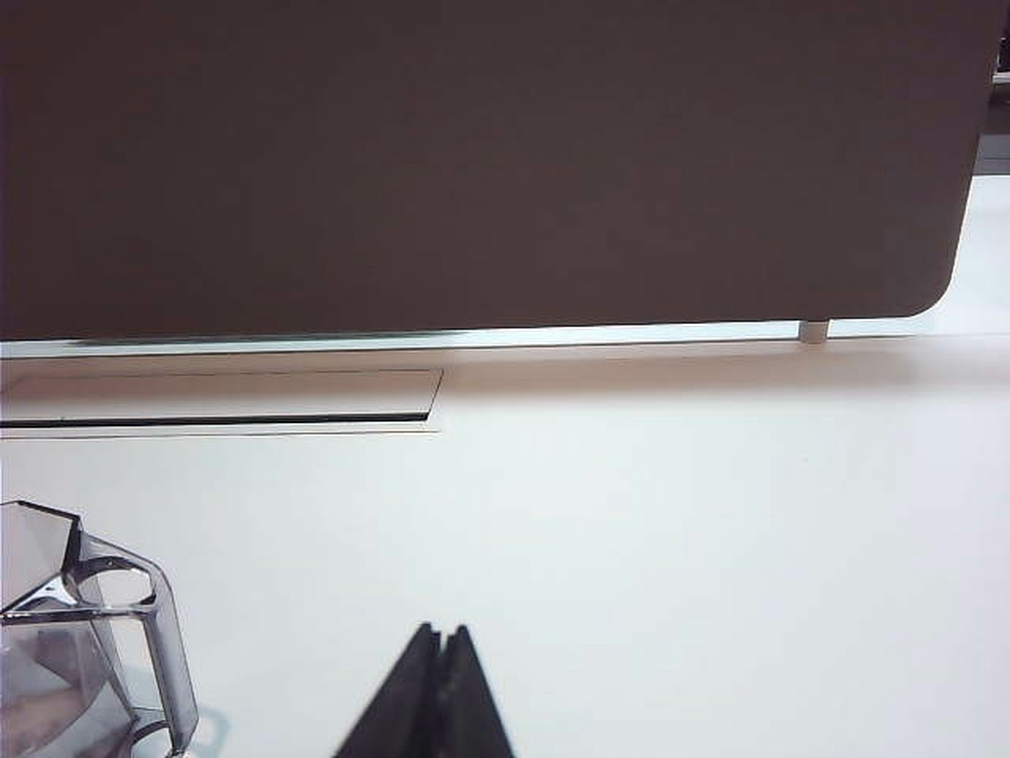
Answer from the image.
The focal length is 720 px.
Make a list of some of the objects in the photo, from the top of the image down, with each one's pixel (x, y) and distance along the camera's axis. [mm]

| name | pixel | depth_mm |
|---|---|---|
| dark brown panel | [205, 168] | 577 |
| clear glass mug | [63, 690] | 236 |

